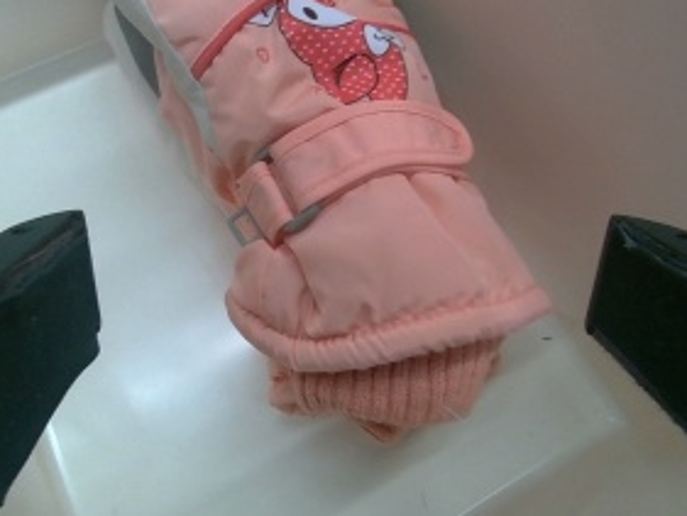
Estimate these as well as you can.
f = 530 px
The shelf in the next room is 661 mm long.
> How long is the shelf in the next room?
661 mm
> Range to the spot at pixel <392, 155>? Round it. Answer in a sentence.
The range from the camera to the spot at pixel <392, 155> is 14 centimetres.
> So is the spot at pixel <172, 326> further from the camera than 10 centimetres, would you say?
Yes.
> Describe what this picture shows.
A padded pink winter glove with a ribbed cuff and a cartoon design lies in a white container, between the two dark jaws of a gripper.
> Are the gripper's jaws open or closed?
The jaws are open, with a wide gap between them.
